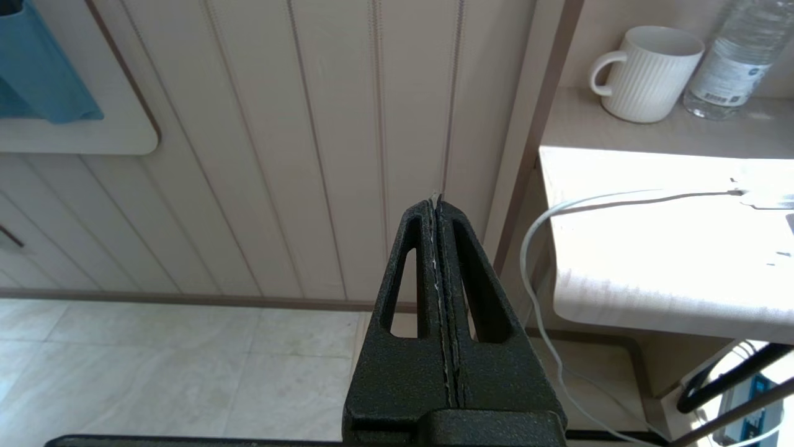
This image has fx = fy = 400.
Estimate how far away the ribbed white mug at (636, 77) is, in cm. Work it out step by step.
Physical span ≈ 12.6 cm
Opposite edges: (616, 115), (665, 27)
Apparent span = √((665 − 616)² + (115 − 27)²) = 101 px
Distance from the camera = focal length × physical span / apparent span = 400 × 12.6 / 101 = 49.9 cm
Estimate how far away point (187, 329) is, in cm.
117.3
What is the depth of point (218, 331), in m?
1.160
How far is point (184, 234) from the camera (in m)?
0.985
